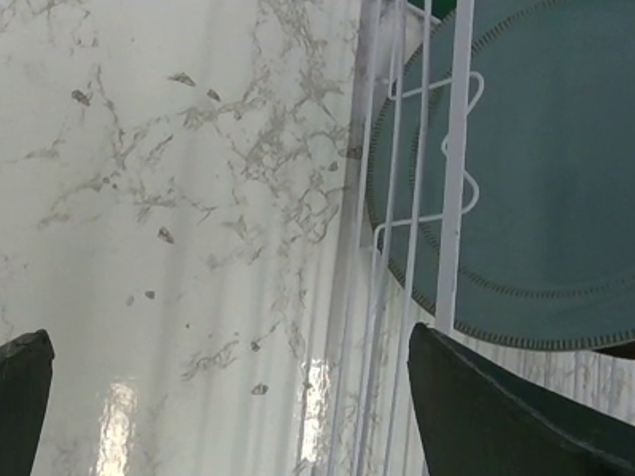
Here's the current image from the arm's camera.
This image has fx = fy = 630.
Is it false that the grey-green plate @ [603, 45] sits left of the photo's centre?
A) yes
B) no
A
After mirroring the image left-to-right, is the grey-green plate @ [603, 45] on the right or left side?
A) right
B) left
B
